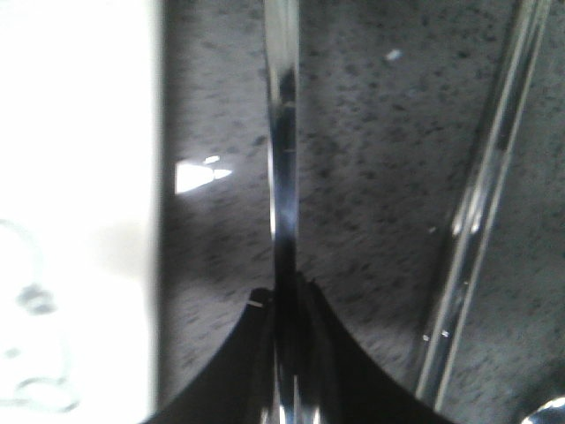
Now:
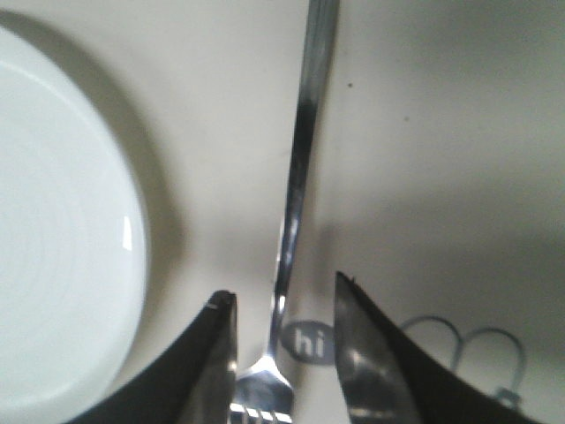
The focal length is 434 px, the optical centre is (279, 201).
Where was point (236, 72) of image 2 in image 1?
out of view
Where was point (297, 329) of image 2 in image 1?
out of view
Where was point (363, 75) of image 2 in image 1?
out of view
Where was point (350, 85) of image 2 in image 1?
out of view
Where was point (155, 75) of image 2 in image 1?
out of view
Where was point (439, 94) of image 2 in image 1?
out of view
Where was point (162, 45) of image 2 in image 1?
out of view
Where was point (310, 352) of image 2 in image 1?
out of view
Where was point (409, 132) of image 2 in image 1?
out of view
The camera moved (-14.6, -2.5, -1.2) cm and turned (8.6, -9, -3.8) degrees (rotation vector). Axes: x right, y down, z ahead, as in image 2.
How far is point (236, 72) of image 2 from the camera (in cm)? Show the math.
Match in image 1: out of view, so can't triangulate
Depth by eye: about 16.2 cm
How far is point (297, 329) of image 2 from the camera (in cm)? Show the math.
Match in image 1: out of view, so can't triangulate
Depth by eye: about 16.9 cm
